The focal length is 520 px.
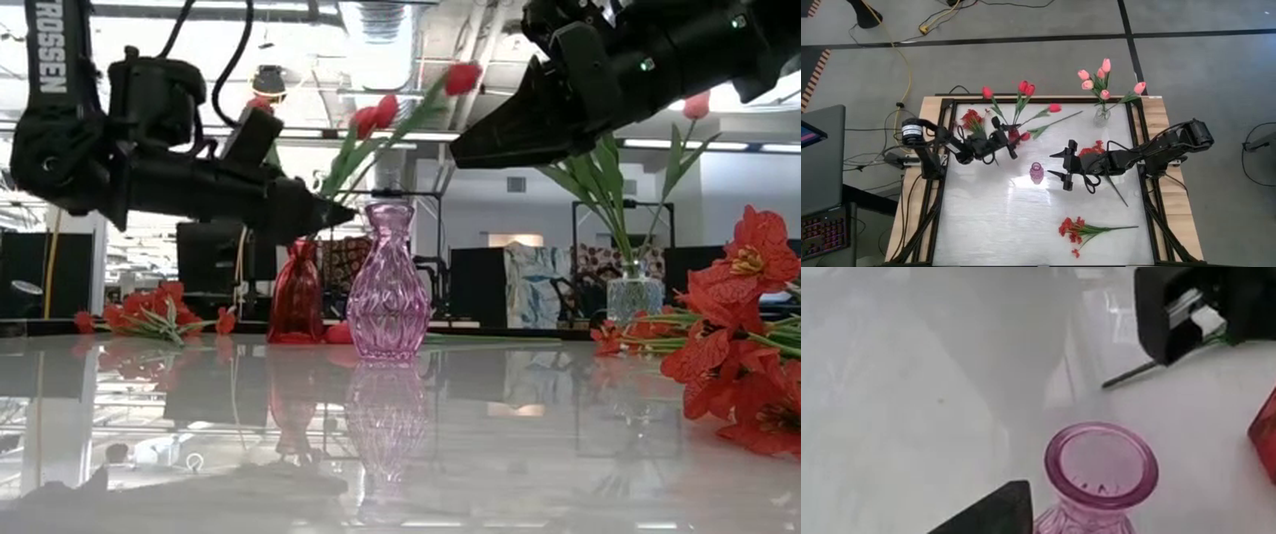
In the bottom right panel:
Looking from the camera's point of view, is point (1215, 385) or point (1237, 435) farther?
point (1215, 385)

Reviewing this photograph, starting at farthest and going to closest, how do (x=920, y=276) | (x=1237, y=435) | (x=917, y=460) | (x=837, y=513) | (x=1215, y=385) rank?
1. (x=920, y=276)
2. (x=1215, y=385)
3. (x=1237, y=435)
4. (x=917, y=460)
5. (x=837, y=513)

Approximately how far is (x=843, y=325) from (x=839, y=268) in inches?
3.43

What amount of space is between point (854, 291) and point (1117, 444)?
334 millimetres

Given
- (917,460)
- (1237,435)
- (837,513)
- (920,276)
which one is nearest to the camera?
(837,513)

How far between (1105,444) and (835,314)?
309mm

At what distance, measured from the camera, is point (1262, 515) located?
297 millimetres

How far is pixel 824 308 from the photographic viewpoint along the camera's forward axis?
0.42 meters

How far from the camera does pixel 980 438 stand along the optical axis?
33.0 centimetres

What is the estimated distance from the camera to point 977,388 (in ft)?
1.20

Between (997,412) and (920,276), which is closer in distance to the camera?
(997,412)

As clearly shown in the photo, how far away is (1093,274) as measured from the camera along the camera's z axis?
1.654 ft

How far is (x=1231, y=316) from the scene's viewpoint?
238 millimetres

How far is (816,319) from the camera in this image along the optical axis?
40.8 cm

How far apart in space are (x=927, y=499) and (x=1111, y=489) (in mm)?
155

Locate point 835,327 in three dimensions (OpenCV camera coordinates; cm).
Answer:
(-14.6, -5.3, 40.4)

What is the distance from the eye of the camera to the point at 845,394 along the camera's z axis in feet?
1.15

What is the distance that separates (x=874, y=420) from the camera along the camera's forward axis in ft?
1.10

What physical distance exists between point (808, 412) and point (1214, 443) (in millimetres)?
258

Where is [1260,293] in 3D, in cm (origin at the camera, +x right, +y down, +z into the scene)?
(10.1, -4.9, 22.7)

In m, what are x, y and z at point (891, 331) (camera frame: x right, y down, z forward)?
(-0.106, -0.050, 0.405)

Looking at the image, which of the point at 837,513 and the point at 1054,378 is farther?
the point at 1054,378

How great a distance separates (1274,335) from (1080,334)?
205 millimetres
